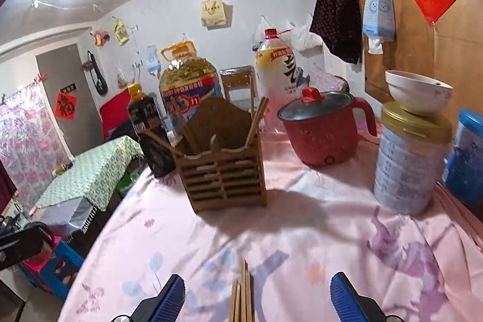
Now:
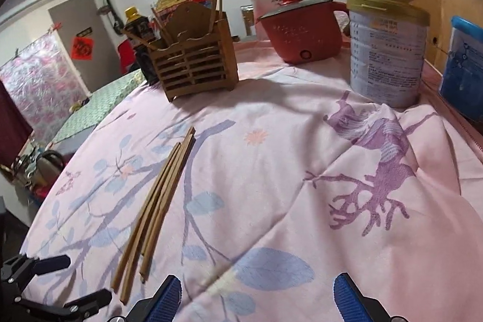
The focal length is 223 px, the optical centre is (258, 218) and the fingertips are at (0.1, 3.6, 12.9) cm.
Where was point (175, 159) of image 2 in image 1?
[242, 303]
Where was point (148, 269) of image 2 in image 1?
out of view
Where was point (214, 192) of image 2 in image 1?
out of view
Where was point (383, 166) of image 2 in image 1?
[425, 293]
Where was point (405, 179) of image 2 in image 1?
[443, 304]
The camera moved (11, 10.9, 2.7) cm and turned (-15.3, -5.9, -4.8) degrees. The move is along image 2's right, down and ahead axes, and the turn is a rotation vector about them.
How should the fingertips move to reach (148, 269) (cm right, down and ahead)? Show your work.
Match in image 1: out of view, so can't triangulate
Depth ~ 19.3 cm
Right of the camera ~ -10.7 cm
Down from the camera ~ 5.0 cm
From the fingertips = (right, down, depth) - fingertips = (-10.7, 5.0, 19.3) - (0.1, 3.6, 12.9) = (-10.8, 1.4, 6.4) cm
Would the fingertips close on that exact spot? no
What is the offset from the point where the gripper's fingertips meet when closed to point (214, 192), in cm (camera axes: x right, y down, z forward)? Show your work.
Match in image 1: out of view, so can't triangulate
Depth ~ 22.8 cm
Right of the camera = (x - centre x) * depth / focal length = (214 - 258) * 22.8 / 223 = -4.5 cm
Down from the camera = (y - centre y) * depth / focal length = (192 - 218) * 22.8 / 223 = -2.7 cm
From the fingertips = (right, down, depth) - fingertips = (-4.5, -2.7, 22.8) - (0.1, 3.6, 12.9) = (-4.6, -6.3, 9.9) cm
Would the fingertips close on that exact spot? no
